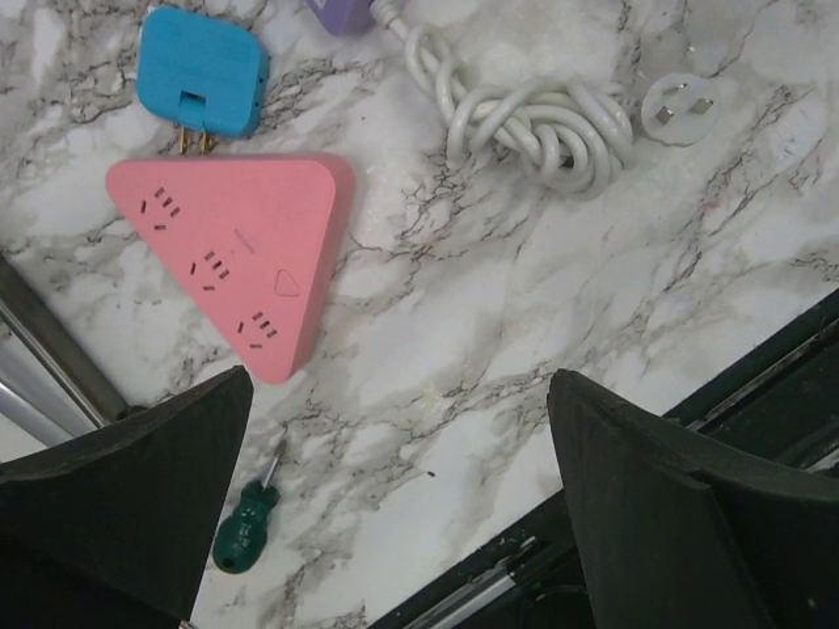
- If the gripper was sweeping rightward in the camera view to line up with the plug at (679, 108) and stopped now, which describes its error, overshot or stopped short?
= stopped short
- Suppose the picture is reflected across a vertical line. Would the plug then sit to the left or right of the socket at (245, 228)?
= left
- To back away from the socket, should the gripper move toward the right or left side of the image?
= right
